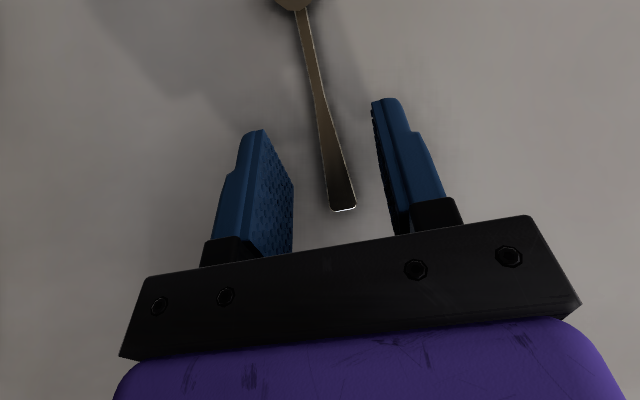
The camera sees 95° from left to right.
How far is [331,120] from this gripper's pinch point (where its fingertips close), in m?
0.025

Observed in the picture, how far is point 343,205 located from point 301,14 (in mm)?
94

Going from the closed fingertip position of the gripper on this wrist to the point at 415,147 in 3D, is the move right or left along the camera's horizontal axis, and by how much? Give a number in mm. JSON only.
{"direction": "right", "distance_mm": 26}

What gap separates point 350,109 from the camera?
0.149 meters

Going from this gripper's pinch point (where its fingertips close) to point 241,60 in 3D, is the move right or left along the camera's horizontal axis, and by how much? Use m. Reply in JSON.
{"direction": "left", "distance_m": 0.043}

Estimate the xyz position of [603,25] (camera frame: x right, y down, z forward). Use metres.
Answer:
(0.122, -0.075, 0.127)

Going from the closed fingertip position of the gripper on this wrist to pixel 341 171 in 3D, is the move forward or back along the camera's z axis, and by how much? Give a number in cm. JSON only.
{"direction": "forward", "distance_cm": 2.3}

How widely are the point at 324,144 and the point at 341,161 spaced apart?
12 millimetres

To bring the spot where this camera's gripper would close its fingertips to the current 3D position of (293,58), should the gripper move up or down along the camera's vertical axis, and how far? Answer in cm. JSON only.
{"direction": "up", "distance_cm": 4.8}

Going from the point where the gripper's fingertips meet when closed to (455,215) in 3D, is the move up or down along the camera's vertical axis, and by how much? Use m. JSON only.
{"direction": "down", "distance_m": 0.026}

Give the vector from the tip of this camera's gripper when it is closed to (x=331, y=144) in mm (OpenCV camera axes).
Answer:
(3, -6, 21)

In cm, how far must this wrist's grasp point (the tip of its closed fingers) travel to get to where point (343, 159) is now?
2.4

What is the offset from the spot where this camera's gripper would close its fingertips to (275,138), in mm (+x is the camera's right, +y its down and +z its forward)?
(-27, -11, 28)

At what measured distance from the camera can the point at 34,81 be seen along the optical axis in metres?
0.167

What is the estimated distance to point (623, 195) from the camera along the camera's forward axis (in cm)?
14.2

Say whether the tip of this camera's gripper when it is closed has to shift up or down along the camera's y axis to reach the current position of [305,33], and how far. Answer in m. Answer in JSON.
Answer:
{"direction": "up", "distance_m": 0.056}

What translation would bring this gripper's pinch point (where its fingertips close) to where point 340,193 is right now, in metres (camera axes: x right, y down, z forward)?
(0.008, 0.018, 0.026)

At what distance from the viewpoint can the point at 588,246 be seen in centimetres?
15.0

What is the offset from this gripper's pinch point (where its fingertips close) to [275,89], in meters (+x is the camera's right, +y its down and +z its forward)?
(-0.026, -0.034, 0.021)
